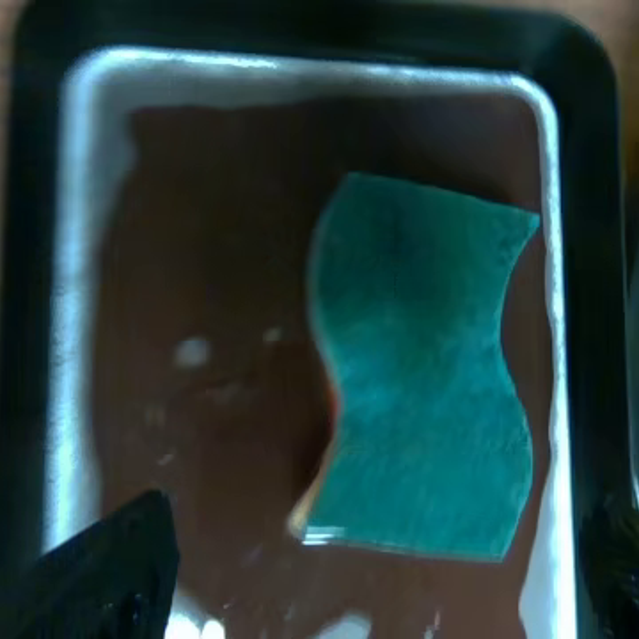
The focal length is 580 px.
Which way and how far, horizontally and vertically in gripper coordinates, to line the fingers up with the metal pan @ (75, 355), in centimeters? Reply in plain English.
The sideways and vertical offset from the gripper's axis to the metal pan @ (75, 355) is 10 cm left and 2 cm down.
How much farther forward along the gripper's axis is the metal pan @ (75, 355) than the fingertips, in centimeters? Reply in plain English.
Measured along the approach axis, the fingertips are short of the metal pan @ (75, 355) by 9 cm.
